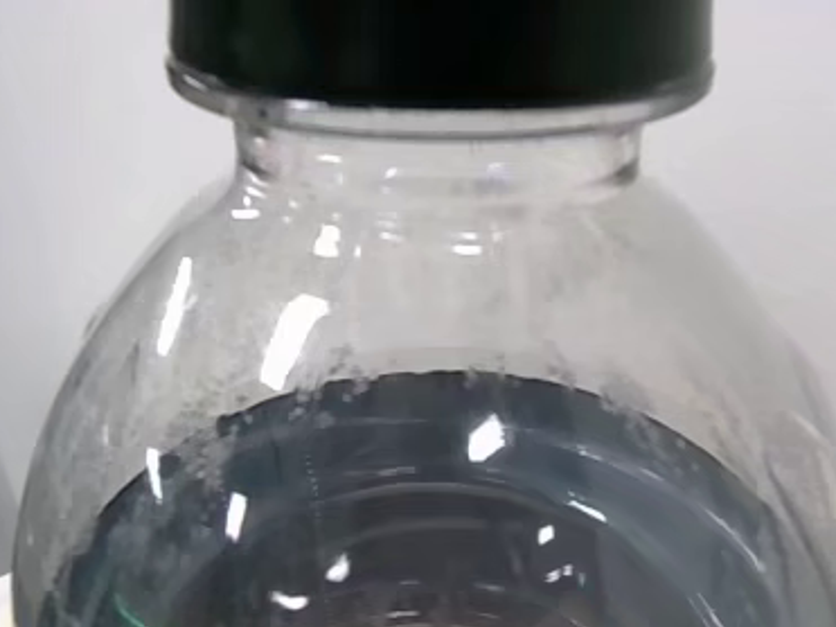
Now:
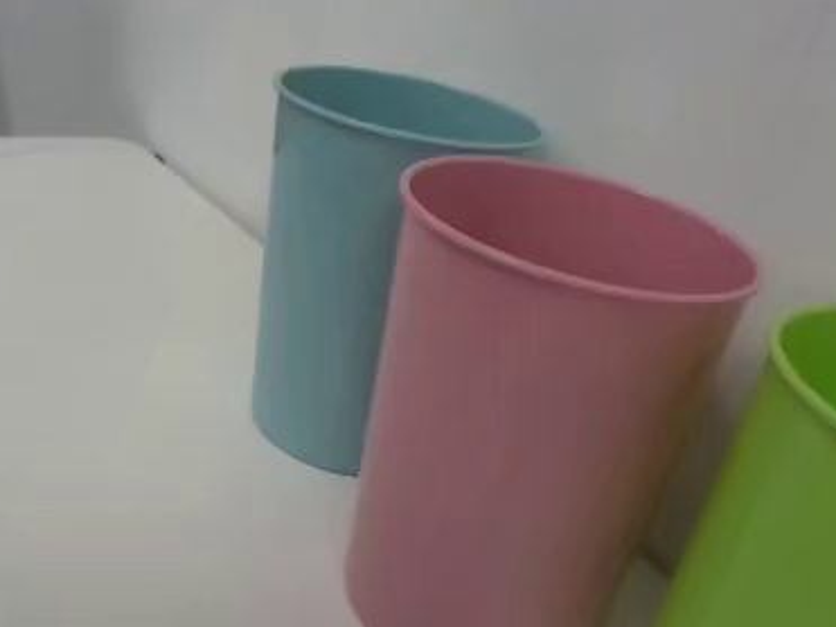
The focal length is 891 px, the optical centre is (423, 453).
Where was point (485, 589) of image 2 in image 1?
out of view
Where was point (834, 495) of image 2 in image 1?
out of view
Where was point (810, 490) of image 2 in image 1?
out of view
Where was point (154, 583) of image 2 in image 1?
out of view
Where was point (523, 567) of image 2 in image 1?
out of view
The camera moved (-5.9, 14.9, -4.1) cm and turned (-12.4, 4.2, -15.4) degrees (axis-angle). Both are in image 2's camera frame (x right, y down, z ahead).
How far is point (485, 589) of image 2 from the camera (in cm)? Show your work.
Same point in image 1: out of view, so can't triangulate
Depth by eye ≈ 42.0 cm
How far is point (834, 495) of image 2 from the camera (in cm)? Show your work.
Same point in image 1: out of view, so can't triangulate
Depth by eye ≈ 27.6 cm
